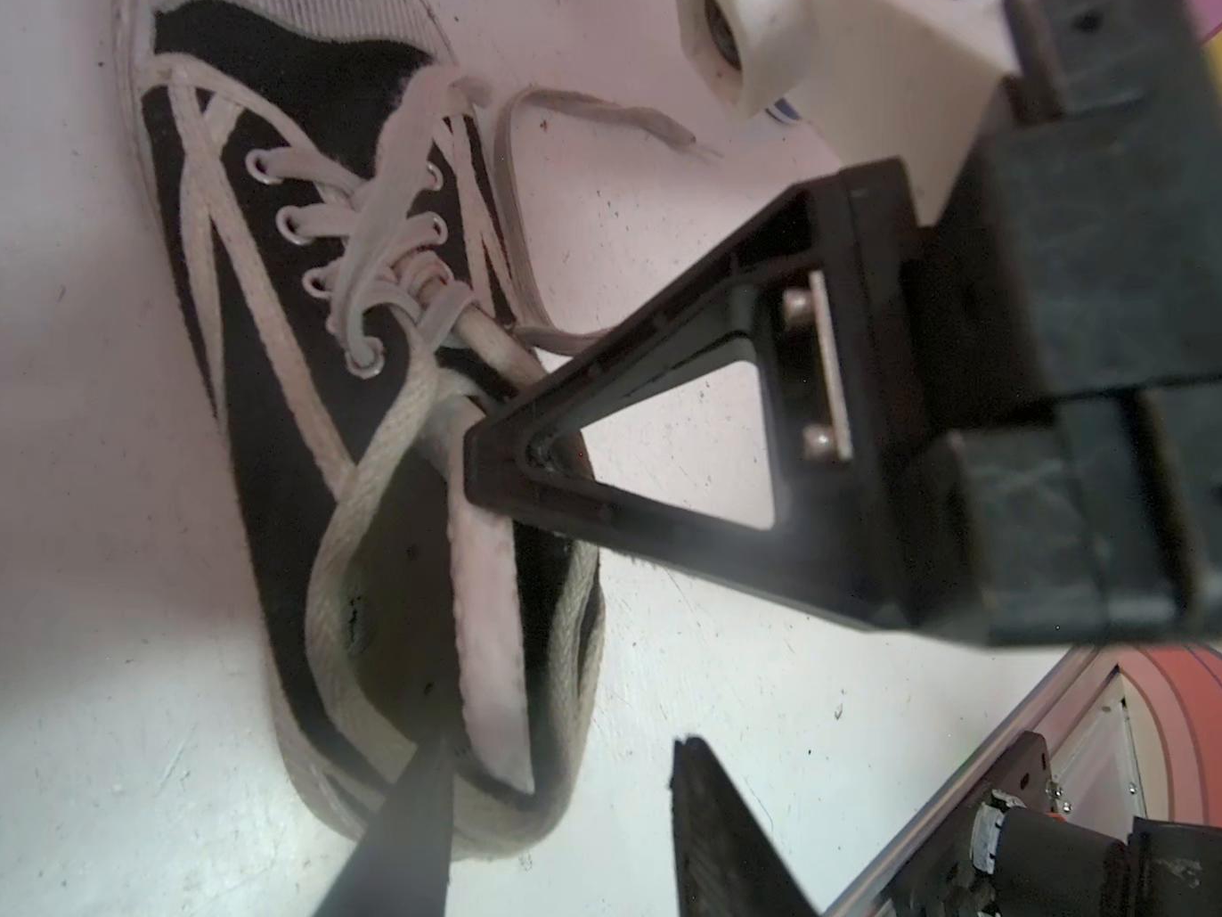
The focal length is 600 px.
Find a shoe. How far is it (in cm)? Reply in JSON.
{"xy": [296, 92], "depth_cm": 14.7}
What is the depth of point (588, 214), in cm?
24.3
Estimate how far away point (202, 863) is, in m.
0.152
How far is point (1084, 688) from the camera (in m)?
0.492
